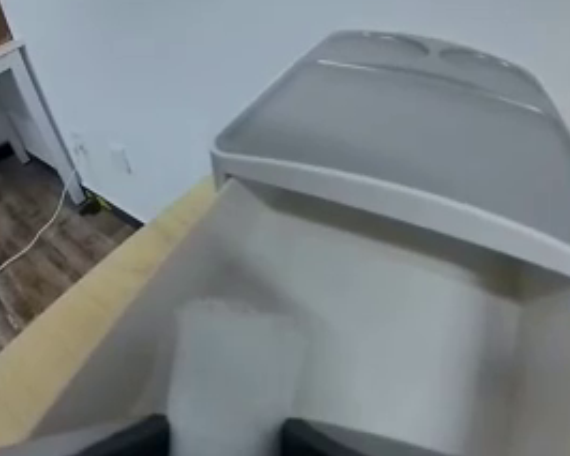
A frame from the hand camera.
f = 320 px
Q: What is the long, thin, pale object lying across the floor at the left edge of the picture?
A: It is a white cable.
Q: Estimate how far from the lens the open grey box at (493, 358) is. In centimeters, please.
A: Approximately 15.5 centimetres
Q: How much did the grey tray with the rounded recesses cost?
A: Can't tell from the photo
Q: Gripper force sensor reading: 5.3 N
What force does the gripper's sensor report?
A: The gripper's force sensor reports 5.3 N.
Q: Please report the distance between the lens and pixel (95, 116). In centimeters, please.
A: Approximately 85.4 centimetres
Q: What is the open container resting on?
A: A light wooden surface
